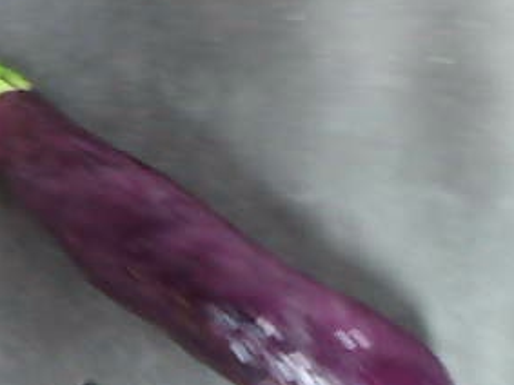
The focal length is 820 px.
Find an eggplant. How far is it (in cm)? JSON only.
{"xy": [202, 276], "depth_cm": 20.6}
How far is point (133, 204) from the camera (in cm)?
20.7
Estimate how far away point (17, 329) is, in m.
0.226
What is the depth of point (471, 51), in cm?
27.5
